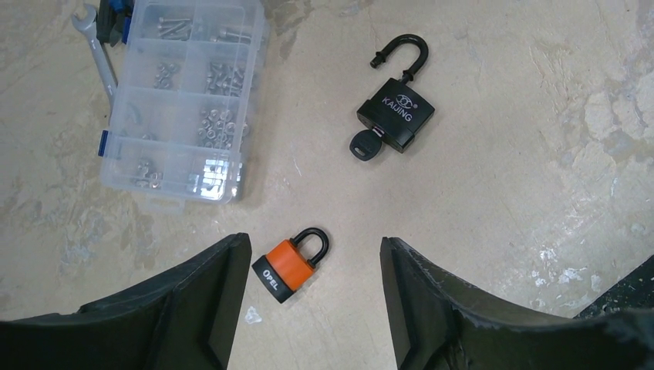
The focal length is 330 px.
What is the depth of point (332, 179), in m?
0.33
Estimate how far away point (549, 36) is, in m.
0.31
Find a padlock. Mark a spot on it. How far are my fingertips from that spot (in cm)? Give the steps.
Where the fingertips would meet: pixel (314, 242), depth ≈ 14.8 cm
Padlock: pixel (282, 269), depth ≈ 30.2 cm
Ahead = object depth - fingertip depth = 30.2 - 14.8 = 15.4 cm
Right of the fingertips ≈ -3.7 cm
Down from the fingertips ≈ 5.0 cm
Distance = √(ahead² + right² + down²) = √(15.4² + (-3.7)² + 5.0²) = 16.6 cm
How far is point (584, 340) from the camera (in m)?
0.04
